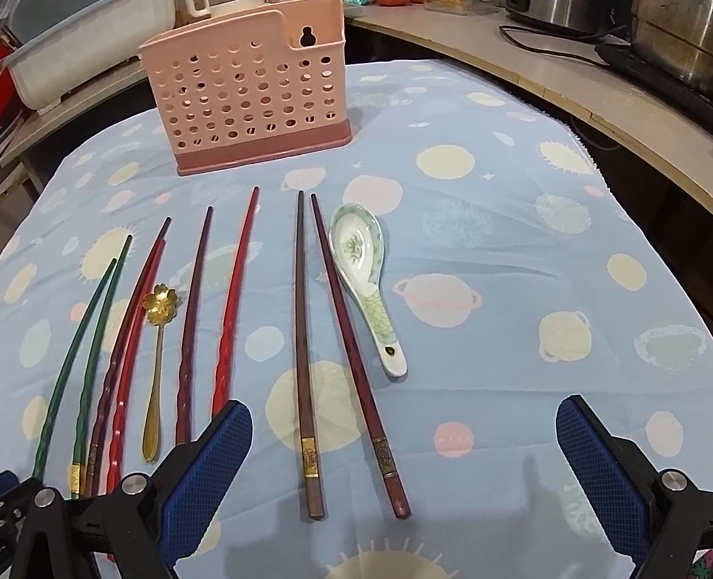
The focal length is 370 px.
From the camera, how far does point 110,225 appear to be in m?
0.318

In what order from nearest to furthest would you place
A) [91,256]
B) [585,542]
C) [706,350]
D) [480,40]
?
[585,542]
[706,350]
[91,256]
[480,40]

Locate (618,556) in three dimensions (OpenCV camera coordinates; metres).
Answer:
(0.123, 0.133, 0.115)

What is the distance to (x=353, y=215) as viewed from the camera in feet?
0.917

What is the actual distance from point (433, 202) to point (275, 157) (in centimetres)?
16.5

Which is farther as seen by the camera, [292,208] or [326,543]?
[292,208]

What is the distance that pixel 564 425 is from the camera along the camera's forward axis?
0.098 metres

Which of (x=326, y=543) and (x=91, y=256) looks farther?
(x=91, y=256)

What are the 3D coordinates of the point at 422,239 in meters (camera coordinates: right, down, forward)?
(0.046, -0.035, 0.260)

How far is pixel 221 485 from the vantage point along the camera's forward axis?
0.291 ft

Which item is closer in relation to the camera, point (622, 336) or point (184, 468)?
point (184, 468)

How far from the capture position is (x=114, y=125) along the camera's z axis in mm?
516

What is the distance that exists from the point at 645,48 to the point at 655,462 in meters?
0.619

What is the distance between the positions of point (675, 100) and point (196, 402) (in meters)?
0.687

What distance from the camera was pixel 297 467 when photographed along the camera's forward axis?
0.556ft

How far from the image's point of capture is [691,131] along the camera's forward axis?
32.9 centimetres

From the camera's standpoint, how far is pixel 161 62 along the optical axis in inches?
10.30

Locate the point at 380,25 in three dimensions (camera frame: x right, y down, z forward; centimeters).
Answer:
(2.9, -51.4, 60.2)

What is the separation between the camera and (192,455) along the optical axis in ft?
0.266

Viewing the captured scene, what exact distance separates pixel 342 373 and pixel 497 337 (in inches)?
3.56

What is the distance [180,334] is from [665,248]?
0.608m

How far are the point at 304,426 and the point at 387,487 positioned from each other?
0.168ft

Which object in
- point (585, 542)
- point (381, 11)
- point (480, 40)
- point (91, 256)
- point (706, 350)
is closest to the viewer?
point (585, 542)
